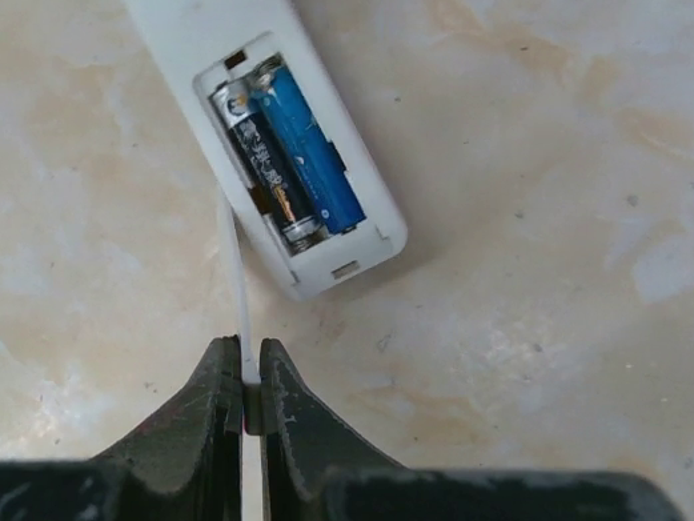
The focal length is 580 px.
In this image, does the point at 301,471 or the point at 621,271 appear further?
the point at 621,271

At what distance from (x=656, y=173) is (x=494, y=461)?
0.086 m

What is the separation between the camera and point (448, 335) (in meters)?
0.163

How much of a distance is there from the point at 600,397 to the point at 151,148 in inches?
5.58

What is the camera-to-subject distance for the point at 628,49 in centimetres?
14.7

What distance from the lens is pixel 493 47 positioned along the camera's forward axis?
15.0 centimetres

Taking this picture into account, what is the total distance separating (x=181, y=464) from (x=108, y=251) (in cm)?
11.7

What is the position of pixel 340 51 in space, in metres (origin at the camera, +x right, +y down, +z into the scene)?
(-0.002, -0.055, 0.154)

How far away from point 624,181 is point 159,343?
13.6 cm

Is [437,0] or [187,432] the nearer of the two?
[187,432]

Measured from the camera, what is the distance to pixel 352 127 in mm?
141

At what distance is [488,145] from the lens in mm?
154

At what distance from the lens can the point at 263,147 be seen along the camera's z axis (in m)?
0.145

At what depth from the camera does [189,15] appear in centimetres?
13.5

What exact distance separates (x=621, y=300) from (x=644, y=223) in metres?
0.020

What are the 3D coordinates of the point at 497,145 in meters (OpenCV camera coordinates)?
(0.038, -0.029, 0.154)

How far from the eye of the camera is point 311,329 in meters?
0.167

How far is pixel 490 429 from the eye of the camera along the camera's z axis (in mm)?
166

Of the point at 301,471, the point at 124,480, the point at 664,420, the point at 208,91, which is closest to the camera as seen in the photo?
the point at 124,480

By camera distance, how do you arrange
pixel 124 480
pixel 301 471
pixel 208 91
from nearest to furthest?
1. pixel 124 480
2. pixel 301 471
3. pixel 208 91

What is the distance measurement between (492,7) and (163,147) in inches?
3.73

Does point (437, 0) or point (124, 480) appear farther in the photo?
point (437, 0)

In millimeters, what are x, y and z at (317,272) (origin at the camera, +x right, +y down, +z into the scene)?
(-8, 3, 153)
